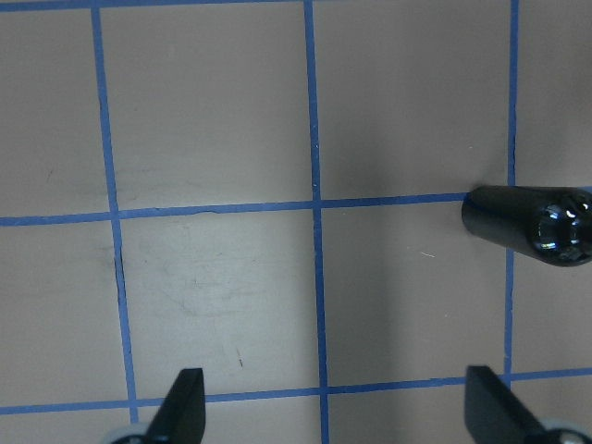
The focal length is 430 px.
left/right + up/down from the tool axis to the bottle @ (541, 222)
Use millimetres.
Answer: 199 right / 34 up
How far must the end effector move forward until its tips are level with the bottle @ (541, 222) in millimetres?
Answer: 222
